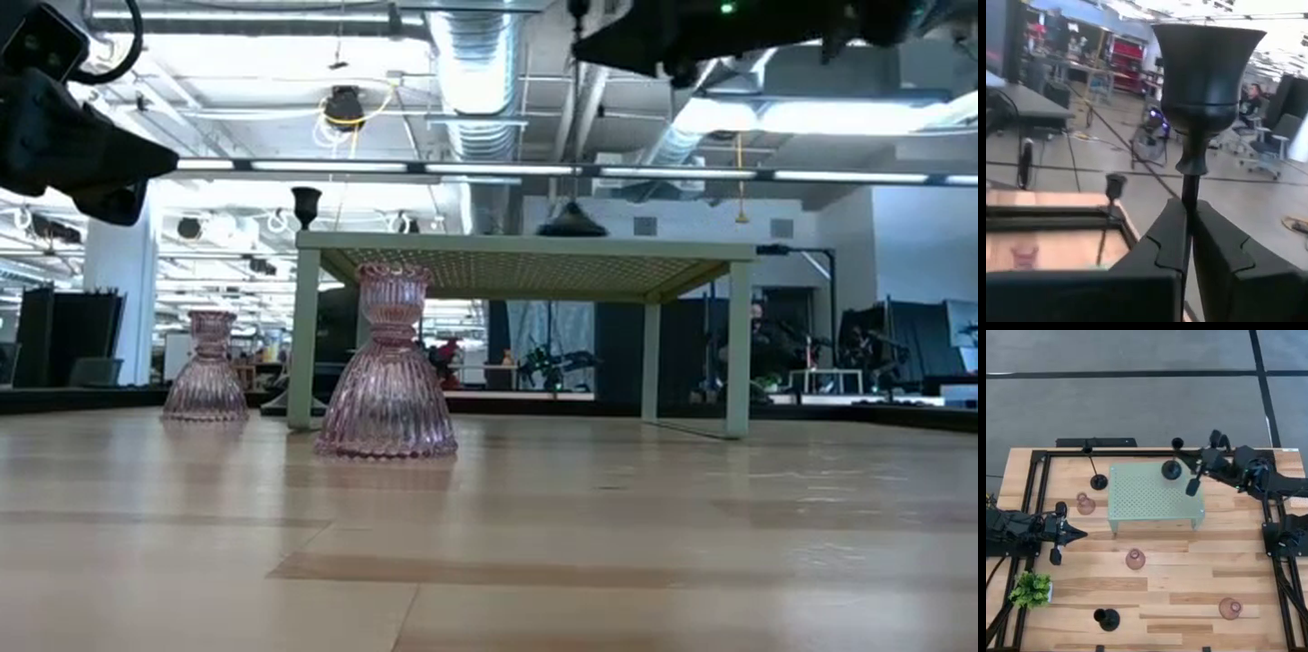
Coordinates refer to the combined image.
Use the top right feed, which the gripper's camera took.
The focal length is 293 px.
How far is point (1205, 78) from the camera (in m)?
0.085
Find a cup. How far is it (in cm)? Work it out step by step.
Location: (1207, 54)
Opposite edges: (1195, 175), (1209, 26)
Size in pixels = sqrt((1209 - 1195)**2 + (175 - 26)**2) = 150 px
Actual size ~ 4.6 cm
Distance from the camera = focal length * actual size / size in pixels = 293 * 4.6 / 150 = 9.0 cm
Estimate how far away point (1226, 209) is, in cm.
307.6
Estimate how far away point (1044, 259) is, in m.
0.544
